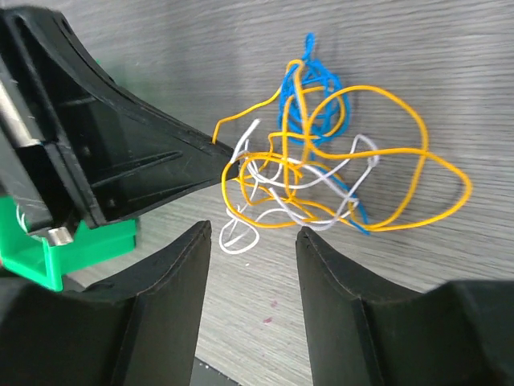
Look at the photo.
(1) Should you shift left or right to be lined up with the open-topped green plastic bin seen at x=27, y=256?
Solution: left
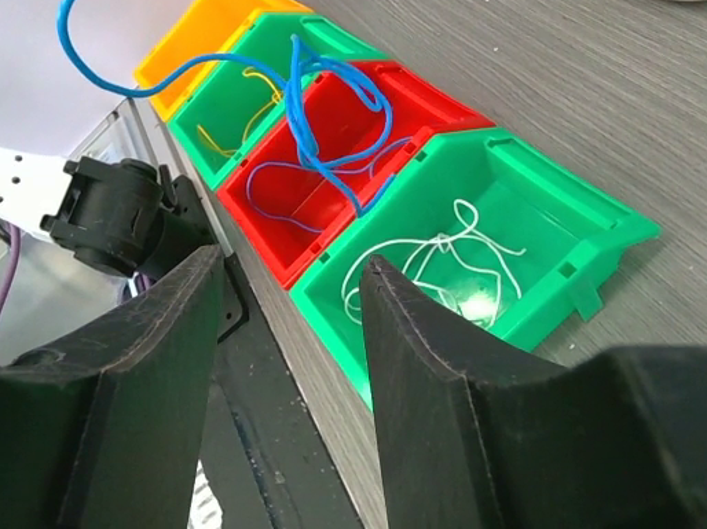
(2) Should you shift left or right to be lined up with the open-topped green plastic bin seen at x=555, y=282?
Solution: right
